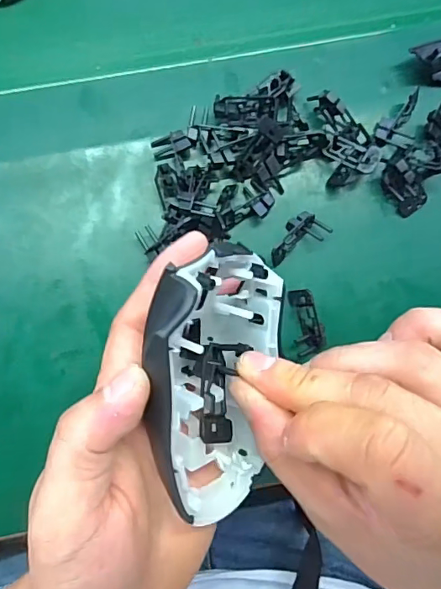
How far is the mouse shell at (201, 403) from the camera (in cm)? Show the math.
Endpoints: (224, 243), (195, 527)
Actual span ≈ 12.1 cm
Apparent span = √((224 - 195)² + (527 - 243)²) = 285 px
Focal length ≈ 480 px
Depth = focal length · actual span / apparent span = 480 · 12.1 / 285 = 20.4 cm
